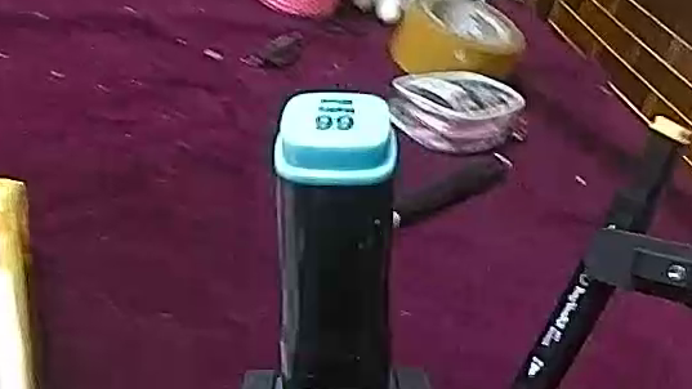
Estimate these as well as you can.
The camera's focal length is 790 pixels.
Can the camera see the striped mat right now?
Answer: no
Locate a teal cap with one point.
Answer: (x=335, y=139)
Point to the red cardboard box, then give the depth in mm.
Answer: This photo doesn't show any red cardboard box.
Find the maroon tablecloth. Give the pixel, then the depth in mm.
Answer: (x=133, y=93), 497 mm
